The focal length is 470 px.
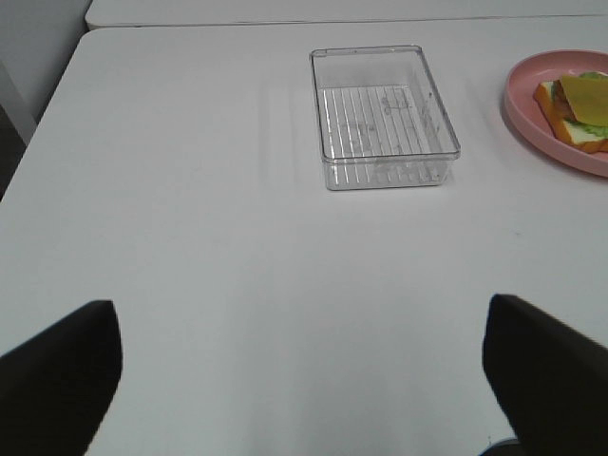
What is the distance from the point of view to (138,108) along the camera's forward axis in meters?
0.560

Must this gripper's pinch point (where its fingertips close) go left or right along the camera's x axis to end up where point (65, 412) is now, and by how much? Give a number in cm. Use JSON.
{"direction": "left", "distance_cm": 4.7}

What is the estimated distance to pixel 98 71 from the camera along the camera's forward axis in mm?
609

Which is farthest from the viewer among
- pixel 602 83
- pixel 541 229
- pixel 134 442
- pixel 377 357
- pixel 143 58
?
pixel 143 58

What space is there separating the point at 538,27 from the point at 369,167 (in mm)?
417

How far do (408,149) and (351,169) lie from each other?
0.095 meters

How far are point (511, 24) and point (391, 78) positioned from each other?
0.775 feet

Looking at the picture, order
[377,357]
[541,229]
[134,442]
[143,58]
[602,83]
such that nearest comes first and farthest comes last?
[134,442] → [377,357] → [541,229] → [602,83] → [143,58]

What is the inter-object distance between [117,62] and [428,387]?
1.781 ft

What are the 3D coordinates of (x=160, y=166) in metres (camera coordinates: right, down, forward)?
(-0.150, -0.043, 0.497)

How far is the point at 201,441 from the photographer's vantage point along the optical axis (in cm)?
32.4

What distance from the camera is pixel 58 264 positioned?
16.43 inches

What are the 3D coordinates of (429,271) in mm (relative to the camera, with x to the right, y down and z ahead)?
(112, 56, 412)

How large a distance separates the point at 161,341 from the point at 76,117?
31.5 centimetres

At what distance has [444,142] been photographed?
1.561 feet

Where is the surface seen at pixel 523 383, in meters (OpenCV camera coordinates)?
(0.049, 0.039, 0.104)

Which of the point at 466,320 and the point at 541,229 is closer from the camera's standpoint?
the point at 466,320

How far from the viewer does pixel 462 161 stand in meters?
0.503

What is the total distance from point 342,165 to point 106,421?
285 mm

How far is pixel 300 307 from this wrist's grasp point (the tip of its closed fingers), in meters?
0.274

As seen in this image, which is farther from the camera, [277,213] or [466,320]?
[277,213]

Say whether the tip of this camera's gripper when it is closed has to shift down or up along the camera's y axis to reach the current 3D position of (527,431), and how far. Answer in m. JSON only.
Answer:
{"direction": "down", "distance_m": 0.017}

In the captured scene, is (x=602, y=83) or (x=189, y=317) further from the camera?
(x=602, y=83)

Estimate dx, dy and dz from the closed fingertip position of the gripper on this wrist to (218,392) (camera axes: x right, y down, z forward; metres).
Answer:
(-0.061, 0.104, 0.224)

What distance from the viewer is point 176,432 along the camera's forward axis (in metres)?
0.327

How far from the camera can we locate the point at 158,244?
1.415 ft

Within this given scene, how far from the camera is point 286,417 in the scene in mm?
333
